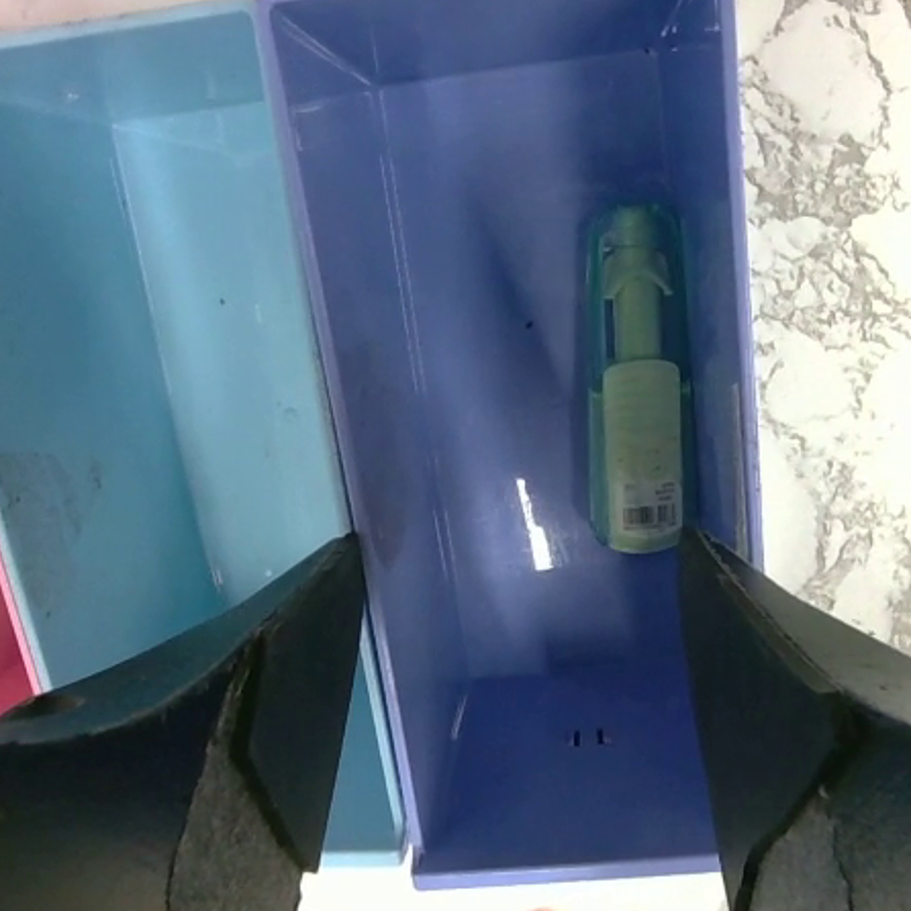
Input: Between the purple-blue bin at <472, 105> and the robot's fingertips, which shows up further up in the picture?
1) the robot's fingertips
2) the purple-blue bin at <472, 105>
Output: 2)
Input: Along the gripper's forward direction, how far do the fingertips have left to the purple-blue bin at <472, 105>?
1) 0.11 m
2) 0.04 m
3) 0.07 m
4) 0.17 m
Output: 1)
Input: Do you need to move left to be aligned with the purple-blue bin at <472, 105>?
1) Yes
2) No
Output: 1)
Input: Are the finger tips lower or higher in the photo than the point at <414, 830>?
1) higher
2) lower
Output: 1)
